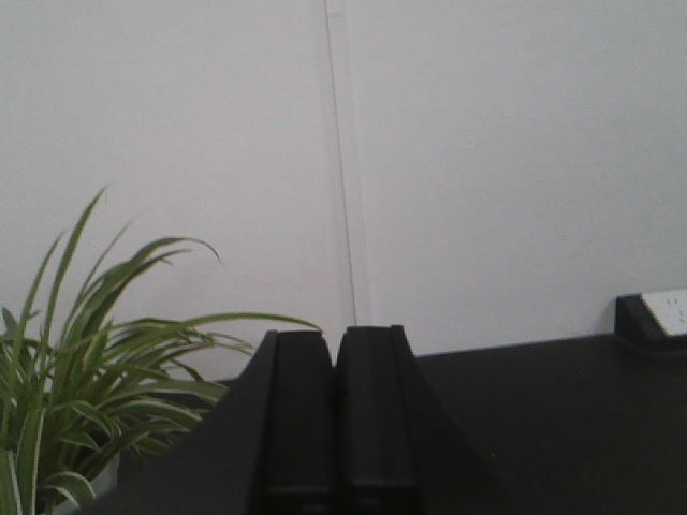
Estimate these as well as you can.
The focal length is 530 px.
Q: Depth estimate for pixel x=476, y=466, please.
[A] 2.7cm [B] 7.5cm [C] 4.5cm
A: B
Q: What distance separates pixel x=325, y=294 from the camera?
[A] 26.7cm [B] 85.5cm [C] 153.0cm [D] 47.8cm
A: B
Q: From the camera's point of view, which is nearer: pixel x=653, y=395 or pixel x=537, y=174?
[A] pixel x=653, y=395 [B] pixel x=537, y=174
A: A
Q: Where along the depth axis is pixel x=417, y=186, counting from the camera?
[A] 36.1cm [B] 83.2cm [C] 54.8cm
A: B
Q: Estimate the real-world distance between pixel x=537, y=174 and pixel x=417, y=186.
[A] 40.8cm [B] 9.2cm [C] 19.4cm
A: C
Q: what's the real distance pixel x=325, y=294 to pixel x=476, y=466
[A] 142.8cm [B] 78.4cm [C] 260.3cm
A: B
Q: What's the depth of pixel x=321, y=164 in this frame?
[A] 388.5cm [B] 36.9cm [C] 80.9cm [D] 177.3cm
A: C
